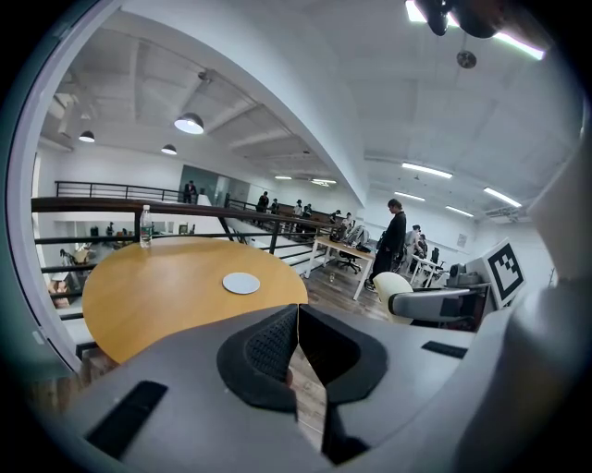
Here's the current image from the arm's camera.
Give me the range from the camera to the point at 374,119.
2438 millimeters.

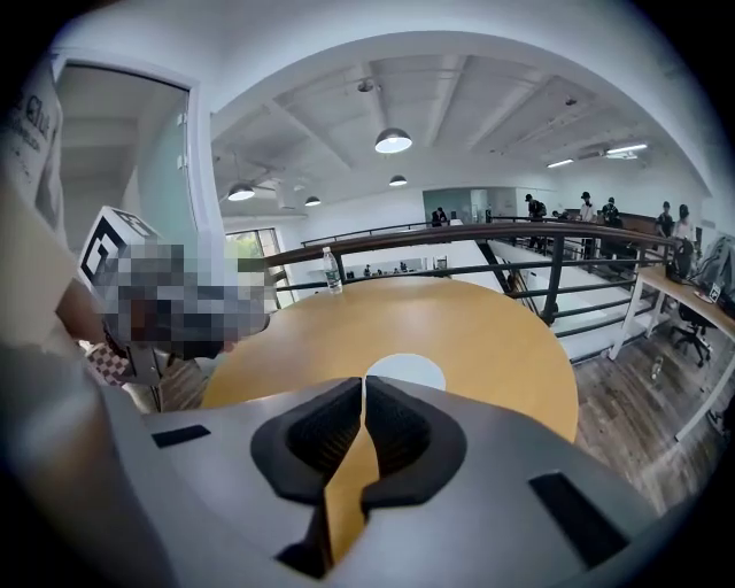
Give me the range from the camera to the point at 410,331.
467 millimeters.

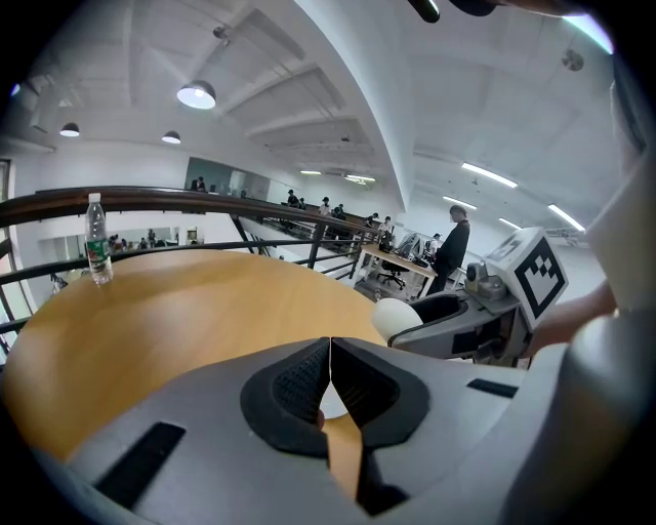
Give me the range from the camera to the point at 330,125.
3248 millimeters.

